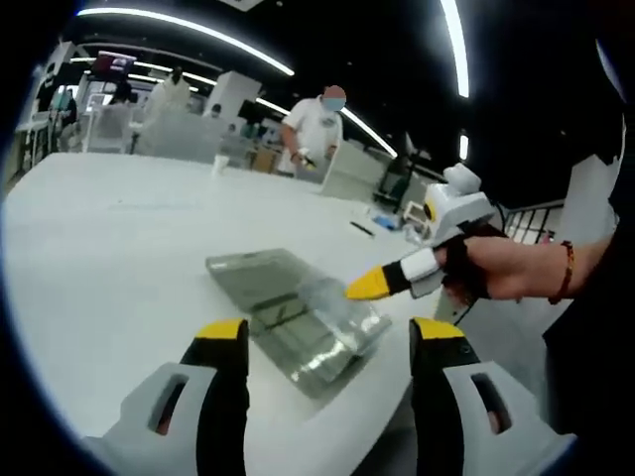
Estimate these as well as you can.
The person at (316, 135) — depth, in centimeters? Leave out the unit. 164.2
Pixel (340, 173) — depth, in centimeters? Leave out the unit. 132.6
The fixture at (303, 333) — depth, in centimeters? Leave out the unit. 25.9
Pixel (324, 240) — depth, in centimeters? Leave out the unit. 61.2
